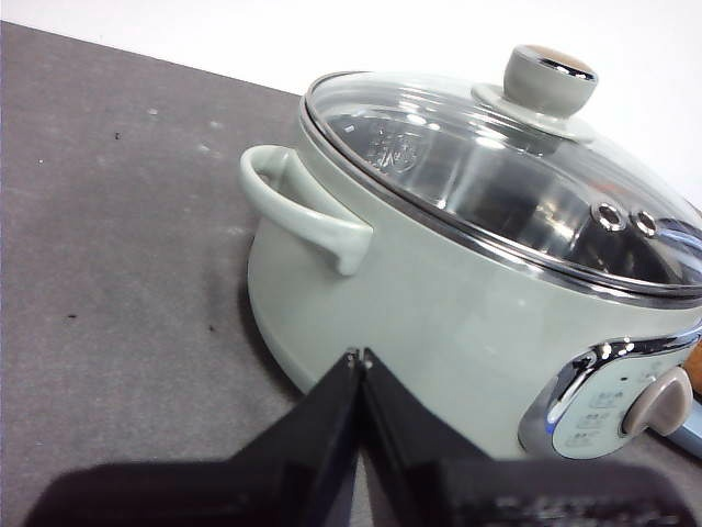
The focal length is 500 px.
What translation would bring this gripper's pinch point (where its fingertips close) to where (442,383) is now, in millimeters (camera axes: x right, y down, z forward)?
(36, 24, 80)

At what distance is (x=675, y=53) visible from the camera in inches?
30.43

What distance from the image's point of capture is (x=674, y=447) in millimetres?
351

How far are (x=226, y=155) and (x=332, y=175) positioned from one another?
1.039 ft

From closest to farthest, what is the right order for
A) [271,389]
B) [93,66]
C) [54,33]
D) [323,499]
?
[323,499] → [271,389] → [93,66] → [54,33]

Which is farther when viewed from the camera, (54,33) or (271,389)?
(54,33)

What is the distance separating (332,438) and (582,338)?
0.148 m

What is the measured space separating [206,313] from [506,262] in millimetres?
196

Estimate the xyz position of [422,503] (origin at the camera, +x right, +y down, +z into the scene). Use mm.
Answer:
(8, 30, 63)

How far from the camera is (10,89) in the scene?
0.469 meters

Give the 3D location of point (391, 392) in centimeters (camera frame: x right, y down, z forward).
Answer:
(0.7, 2.7, 10.3)

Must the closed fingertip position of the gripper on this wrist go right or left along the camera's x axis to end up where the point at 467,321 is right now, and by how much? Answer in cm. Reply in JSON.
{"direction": "right", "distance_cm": 4.4}

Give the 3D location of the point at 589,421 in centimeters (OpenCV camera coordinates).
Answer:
(10.4, 7.1, 22.6)

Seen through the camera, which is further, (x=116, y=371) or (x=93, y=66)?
(x=93, y=66)

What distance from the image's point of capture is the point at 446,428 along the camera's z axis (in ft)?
0.293

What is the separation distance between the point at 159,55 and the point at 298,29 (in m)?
0.195

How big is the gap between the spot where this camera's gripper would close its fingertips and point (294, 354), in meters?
0.127

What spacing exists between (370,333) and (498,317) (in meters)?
0.056

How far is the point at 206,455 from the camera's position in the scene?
23.7cm

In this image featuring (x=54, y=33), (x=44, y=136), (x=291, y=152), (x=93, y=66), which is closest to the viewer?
(x=291, y=152)

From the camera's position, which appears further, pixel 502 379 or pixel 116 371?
pixel 116 371

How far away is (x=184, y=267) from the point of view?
33.8 centimetres

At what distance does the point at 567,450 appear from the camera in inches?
9.12

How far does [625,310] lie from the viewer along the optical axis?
19.7 cm

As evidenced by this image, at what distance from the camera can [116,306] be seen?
29.2 cm

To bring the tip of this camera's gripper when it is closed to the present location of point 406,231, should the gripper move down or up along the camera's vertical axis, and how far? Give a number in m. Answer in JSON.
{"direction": "up", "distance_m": 0.040}

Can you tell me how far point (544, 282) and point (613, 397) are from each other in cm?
7.6
